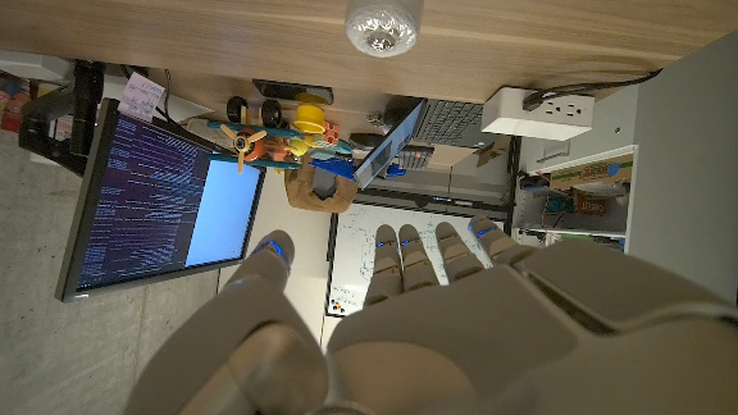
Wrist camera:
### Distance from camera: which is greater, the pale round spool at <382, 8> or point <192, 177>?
point <192, 177>

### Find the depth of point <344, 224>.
198.2 cm

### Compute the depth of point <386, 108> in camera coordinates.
67.8 cm

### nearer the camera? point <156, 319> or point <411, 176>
point <156, 319>

